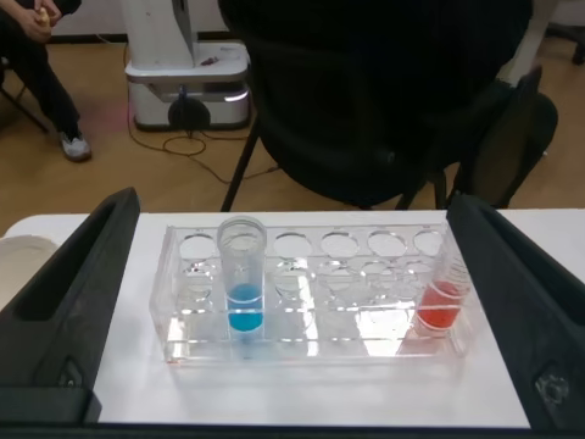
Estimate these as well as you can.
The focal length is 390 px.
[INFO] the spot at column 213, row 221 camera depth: 41.9cm
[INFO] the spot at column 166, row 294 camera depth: 28.4cm
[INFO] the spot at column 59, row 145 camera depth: 177.4cm
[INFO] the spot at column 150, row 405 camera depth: 27.3cm
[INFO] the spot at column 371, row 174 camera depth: 86.7cm
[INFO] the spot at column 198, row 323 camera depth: 31.3cm
